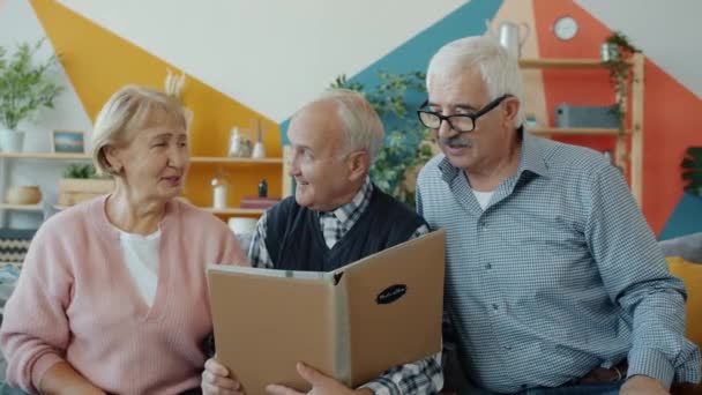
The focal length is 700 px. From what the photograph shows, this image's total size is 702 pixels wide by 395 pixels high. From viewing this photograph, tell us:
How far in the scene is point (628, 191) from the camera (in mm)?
1567

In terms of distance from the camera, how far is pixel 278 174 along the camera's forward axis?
4.75 meters

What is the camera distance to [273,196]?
4684mm

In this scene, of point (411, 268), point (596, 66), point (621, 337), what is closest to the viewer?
point (411, 268)

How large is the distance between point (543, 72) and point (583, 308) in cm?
330

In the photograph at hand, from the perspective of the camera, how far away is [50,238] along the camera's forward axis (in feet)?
4.92

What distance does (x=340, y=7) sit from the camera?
472 centimetres

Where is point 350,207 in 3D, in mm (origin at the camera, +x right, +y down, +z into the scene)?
(-1, 22, 1595)

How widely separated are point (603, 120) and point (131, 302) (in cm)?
358

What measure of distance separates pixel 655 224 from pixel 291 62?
2.62 m

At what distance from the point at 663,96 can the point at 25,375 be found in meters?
4.26

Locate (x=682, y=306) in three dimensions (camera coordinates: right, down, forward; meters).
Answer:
(0.68, 0.22, 1.45)

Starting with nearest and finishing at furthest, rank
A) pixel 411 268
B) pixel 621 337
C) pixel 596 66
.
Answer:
1. pixel 411 268
2. pixel 621 337
3. pixel 596 66

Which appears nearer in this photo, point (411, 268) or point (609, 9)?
point (411, 268)

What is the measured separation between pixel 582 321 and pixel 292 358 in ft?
2.26

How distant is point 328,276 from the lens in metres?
1.15

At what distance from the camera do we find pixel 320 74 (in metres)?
4.73

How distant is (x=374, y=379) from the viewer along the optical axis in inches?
52.0

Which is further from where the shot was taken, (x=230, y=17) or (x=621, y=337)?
(x=230, y=17)

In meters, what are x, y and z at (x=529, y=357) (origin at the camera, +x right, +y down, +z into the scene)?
(0.39, 0.35, 1.55)

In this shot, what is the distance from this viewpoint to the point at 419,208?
1868 mm

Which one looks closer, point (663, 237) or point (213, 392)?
point (213, 392)

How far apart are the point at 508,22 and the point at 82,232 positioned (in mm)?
3454
